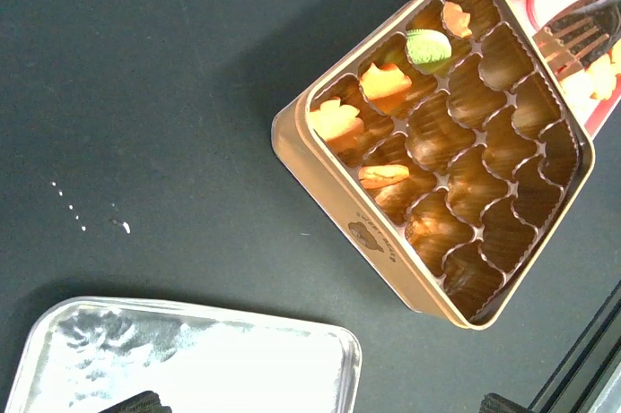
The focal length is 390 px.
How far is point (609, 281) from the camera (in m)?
0.386
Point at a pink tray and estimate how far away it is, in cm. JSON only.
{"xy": [535, 10], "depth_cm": 34.7}
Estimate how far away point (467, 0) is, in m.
0.269
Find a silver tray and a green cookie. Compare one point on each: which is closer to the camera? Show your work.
Silver tray: pixel (112, 348), depth ~ 20.1 cm
Green cookie: pixel (430, 49), depth ~ 24.5 cm
Depths: 20.1 < 24.5
Answer: silver tray
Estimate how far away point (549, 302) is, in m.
0.347
